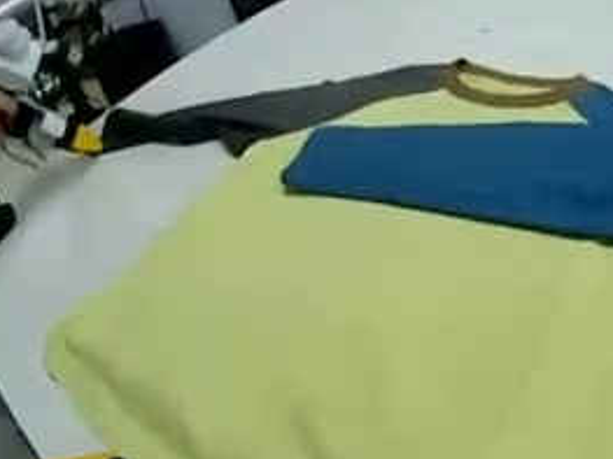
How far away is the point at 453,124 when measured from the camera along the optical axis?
14.49 inches

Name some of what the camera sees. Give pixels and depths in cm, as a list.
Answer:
- brown collar [516,87]: 38.9 cm
- yellow T-shirt [388,362]: 23.2 cm

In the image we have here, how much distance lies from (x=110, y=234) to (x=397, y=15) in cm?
47.6

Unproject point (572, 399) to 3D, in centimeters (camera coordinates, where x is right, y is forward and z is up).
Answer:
(11.4, 18.4, -7.6)

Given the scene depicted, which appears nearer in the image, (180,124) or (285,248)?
(285,248)

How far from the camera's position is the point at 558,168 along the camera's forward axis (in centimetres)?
29.0

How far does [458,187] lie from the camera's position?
309 millimetres

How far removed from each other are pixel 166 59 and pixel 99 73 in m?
0.480

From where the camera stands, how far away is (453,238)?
11.07 inches

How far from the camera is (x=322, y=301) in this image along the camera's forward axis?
0.276 meters

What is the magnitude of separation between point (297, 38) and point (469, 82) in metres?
0.330

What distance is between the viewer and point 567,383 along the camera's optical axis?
19.0 centimetres

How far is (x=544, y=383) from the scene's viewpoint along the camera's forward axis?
195 mm

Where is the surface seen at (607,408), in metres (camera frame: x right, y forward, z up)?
(0.128, 0.174, -0.079)

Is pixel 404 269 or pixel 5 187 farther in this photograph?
pixel 5 187

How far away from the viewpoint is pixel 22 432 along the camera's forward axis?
28.2 cm

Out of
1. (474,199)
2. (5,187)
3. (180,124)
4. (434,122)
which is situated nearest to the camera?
(474,199)

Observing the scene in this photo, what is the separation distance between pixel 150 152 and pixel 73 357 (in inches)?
10.59
